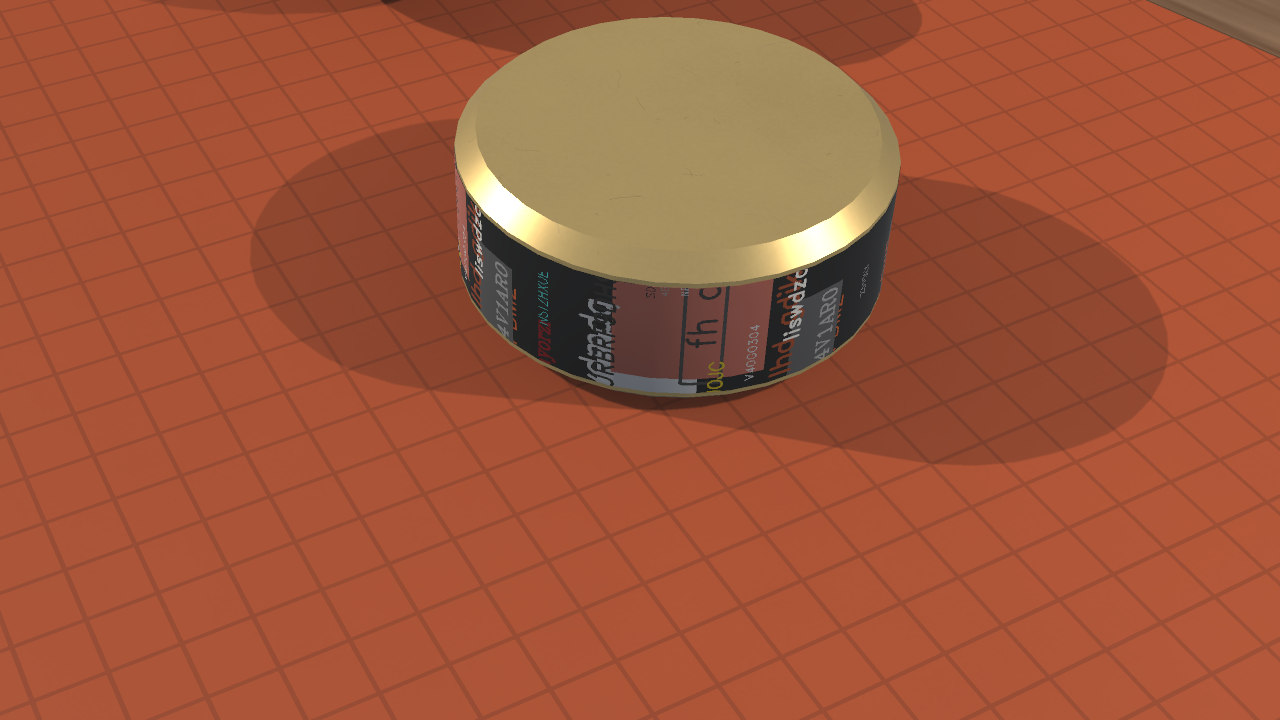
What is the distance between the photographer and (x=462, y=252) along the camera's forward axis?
33.6 centimetres

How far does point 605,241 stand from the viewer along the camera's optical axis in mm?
303

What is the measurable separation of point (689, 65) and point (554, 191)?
0.050 m

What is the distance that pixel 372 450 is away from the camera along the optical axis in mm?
312

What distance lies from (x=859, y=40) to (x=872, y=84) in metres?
0.019

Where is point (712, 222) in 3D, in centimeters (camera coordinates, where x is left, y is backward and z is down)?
(-1.3, -30.8, -2.4)

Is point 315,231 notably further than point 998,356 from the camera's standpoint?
Yes

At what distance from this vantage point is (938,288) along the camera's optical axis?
0.352m

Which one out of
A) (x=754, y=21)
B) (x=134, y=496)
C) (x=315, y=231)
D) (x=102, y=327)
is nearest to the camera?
(x=134, y=496)

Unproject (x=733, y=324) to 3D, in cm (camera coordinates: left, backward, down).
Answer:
(-1.7, -30.9, -0.6)

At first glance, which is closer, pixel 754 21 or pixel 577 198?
pixel 577 198

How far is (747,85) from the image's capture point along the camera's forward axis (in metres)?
0.341

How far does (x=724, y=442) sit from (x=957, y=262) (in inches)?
2.89

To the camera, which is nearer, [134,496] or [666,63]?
[134,496]

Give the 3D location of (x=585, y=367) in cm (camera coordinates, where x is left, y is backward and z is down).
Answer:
(1.0, -31.9, 0.1)

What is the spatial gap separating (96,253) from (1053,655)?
20.1 centimetres

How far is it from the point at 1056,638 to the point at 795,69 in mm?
125

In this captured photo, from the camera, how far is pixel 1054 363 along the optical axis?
1.102 ft

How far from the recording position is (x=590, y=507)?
0.304 metres

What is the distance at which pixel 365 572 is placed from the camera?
0.956 feet

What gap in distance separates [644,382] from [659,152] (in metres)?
0.043

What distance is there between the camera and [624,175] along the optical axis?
0.317 metres

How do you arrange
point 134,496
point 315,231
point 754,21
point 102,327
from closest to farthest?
point 134,496, point 102,327, point 315,231, point 754,21
